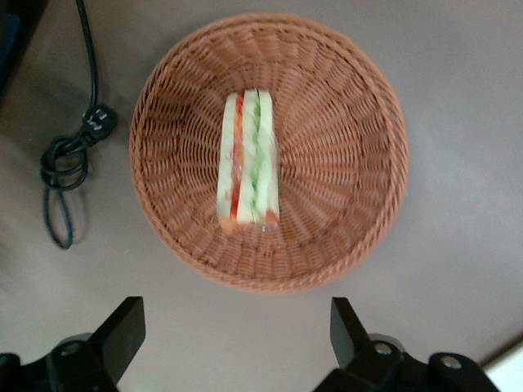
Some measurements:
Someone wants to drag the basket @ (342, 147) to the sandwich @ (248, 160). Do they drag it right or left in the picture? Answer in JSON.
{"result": "left"}

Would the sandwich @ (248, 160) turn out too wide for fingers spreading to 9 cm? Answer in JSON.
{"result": false}

